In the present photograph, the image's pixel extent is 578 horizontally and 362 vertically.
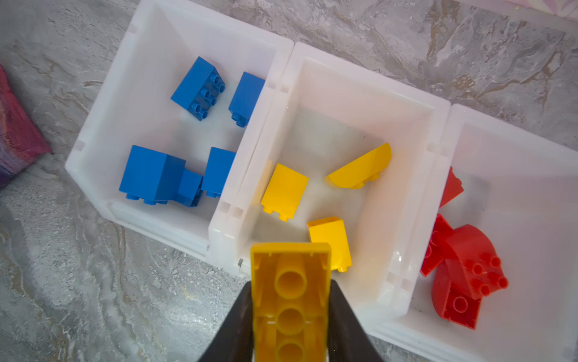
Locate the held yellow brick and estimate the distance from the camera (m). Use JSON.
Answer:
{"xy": [290, 300], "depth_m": 0.082}

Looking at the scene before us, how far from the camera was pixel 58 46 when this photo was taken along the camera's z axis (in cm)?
23.4

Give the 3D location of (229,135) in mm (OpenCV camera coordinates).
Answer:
(-65, -43, 223)

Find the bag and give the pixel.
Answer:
[15,134]

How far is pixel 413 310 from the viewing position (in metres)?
0.201

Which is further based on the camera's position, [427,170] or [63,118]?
[63,118]

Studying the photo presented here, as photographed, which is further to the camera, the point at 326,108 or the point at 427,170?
the point at 326,108

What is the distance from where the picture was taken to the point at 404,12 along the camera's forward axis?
23.8cm

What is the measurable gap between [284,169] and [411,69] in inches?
7.29

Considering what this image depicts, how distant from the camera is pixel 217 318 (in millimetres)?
209

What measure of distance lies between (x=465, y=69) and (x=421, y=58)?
0.172 ft

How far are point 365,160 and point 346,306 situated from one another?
0.446 feet

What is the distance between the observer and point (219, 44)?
173mm

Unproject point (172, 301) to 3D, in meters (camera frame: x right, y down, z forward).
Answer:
(-0.120, 0.119, 0.210)

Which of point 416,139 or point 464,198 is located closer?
point 416,139

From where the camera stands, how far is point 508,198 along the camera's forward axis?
0.195 m

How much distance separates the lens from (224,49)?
0.581 ft

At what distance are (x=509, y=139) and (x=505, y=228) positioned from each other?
0.310 ft

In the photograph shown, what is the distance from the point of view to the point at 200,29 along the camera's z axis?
0.164 metres
